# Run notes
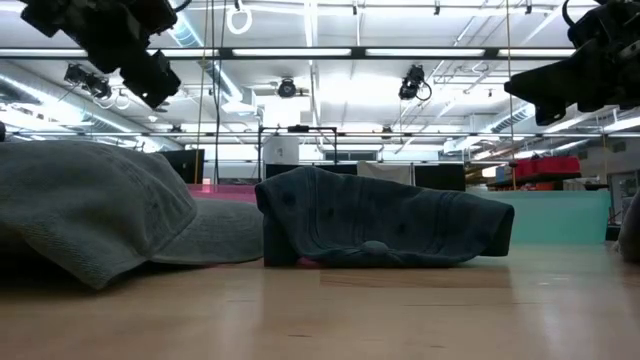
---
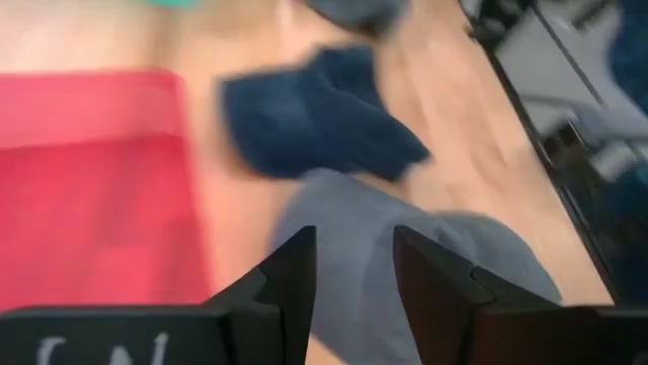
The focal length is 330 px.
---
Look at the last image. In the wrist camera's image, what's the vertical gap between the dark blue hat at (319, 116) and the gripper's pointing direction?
Nudge it 12 mm up.
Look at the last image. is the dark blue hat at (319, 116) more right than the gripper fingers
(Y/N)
N
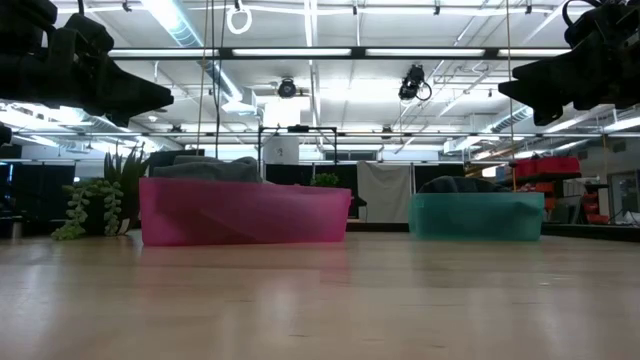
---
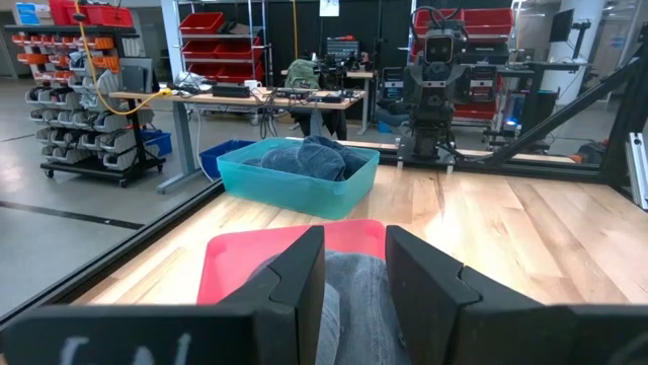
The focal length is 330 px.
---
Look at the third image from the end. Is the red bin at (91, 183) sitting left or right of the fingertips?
Left, no doubt.
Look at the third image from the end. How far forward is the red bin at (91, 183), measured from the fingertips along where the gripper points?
154 mm.
